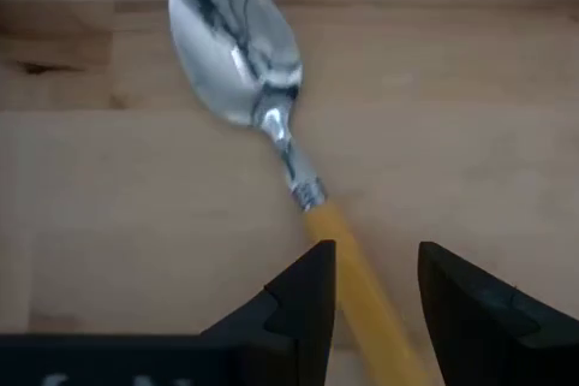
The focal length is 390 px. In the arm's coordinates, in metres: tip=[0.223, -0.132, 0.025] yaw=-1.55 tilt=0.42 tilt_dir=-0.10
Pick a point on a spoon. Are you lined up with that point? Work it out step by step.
Spoon: at (274, 117)
Where the gripper would land: (367, 250)
Gap right in the image ≈ -0.035 m
Gap up in the image ≈ 0.051 m
Image right, in the arm's axes = (cos(yaw), sin(yaw)) = (cos(-1.55), sin(-1.55)) = (0.021, -1.000)
Image up, in the arm's axes = (-sin(yaw), cos(yaw)) = (1.000, 0.021)
Move = gap right × image right + gap up × image up = -0.035 × (0.021, -1.000) + 0.051 × (1.000, 0.021) = (0.050, 0.036) m
Goal = tip + move = (0.223, -0.132) + (0.050, 0.036) = (0.273, -0.096) m
Length of the move = √(0.050² + 0.036²) = 0.062 m
Lined up (within 0.02 m)? 0.062 ≥ 0.02, so no
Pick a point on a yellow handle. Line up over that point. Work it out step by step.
Yellow handle: at (362, 289)
Where the gripper would land: (367, 250)
Gap right in the image ≈ -0.003 m
Gap up in the image ≈ -0.012 m
Image right, in the arm's axes = (cos(yaw), sin(yaw)) = (cos(-1.55), sin(-1.55)) = (0.021, -1.000)
Image up, in the arm's axes = (-sin(yaw), cos(yaw)) = (1.000, 0.021)
Move = gap right × image right + gap up × image up = -0.003 × (0.021, -1.000) + (-0.012) × (1.000, 0.021) = (-0.012, 0.003) m
Goal = tip + move = (0.223, -0.132) + (-0.012, 0.003) = (0.211, -0.129) m
Length of the move = √((-0.012)² + 0.003²) = 0.012 m
Already lined up (within 0.02 m)? 0.012 < 0.02, so yes
